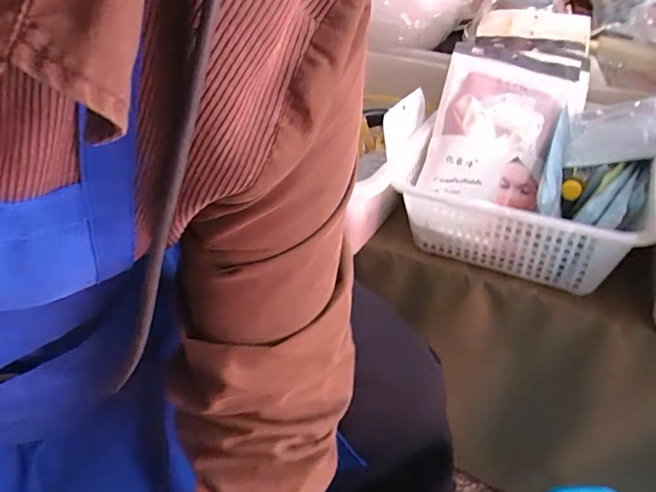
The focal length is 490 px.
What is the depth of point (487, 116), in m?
0.647
